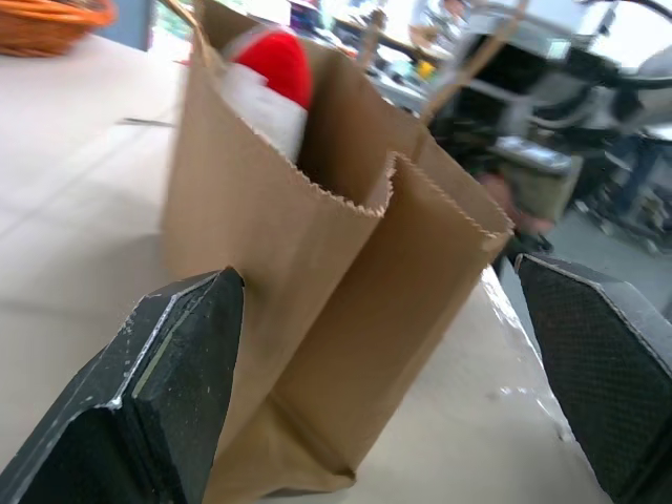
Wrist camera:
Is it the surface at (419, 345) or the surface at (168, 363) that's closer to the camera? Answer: surface at (168, 363)
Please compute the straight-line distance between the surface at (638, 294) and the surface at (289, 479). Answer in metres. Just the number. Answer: 0.150
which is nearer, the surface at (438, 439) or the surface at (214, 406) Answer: surface at (214, 406)
